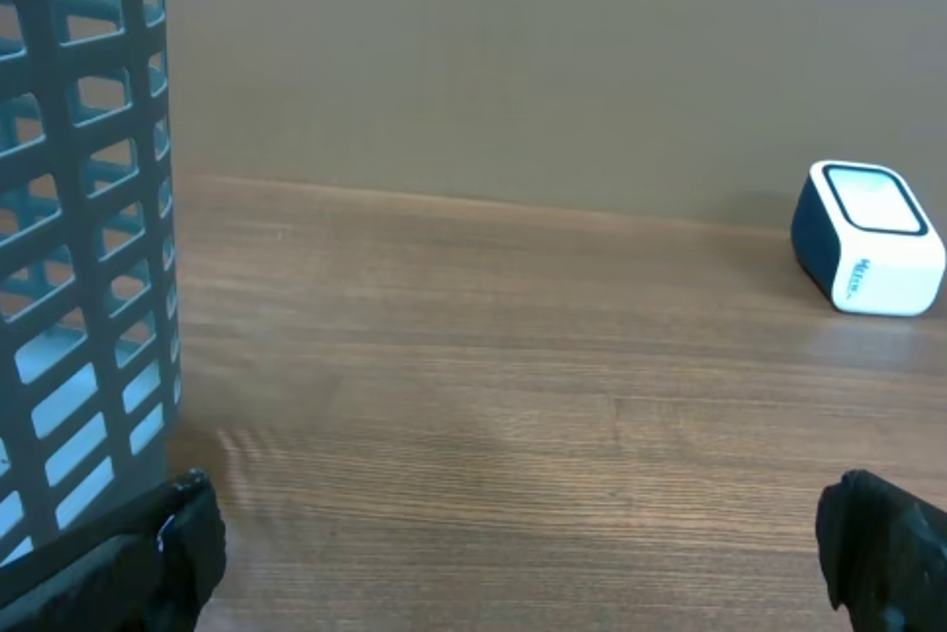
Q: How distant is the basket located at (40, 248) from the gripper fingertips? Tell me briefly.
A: approx 162 mm
